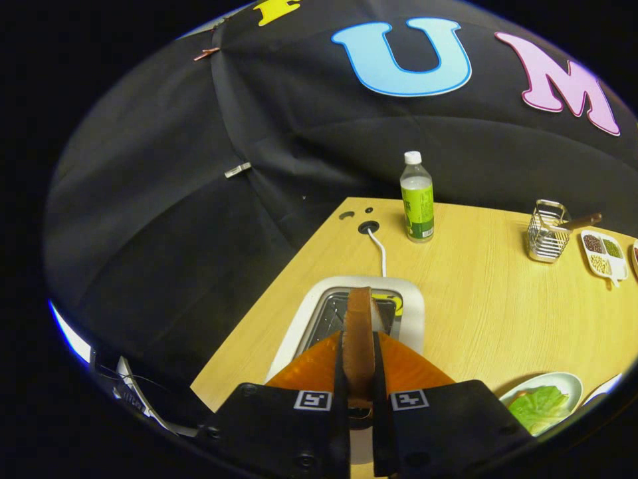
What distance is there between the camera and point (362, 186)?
0.673m

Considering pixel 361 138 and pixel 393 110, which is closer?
pixel 393 110

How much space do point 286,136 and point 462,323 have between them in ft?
2.513

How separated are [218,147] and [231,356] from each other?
764 millimetres

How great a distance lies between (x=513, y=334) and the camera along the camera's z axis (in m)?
0.193

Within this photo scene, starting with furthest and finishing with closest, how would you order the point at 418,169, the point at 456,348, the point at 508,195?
the point at 508,195
the point at 418,169
the point at 456,348

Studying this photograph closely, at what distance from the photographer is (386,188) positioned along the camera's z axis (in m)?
0.625

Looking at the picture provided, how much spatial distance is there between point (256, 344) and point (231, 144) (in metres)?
0.772

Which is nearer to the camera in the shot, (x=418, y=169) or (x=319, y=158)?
(x=418, y=169)

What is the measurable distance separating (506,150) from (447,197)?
23.6 centimetres

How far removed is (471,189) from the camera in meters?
0.459

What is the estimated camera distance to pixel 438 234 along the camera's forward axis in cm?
43.0

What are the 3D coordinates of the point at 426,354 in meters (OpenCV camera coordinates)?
(0.144, 0.187, 0.239)

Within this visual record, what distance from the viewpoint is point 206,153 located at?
0.666 m

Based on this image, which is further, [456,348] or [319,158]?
[319,158]

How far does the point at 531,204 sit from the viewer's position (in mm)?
361

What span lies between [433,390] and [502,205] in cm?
60.3

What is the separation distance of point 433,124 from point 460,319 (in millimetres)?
491

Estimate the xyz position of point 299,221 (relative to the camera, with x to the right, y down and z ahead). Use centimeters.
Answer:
(-8.5, -8.6, 92.8)

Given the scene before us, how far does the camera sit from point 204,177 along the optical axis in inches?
26.91

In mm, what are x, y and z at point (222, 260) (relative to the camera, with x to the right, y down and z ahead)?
(-371, 86, 775)

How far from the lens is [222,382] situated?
0.994 feet

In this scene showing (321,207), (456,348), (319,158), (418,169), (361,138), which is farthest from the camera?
(321,207)
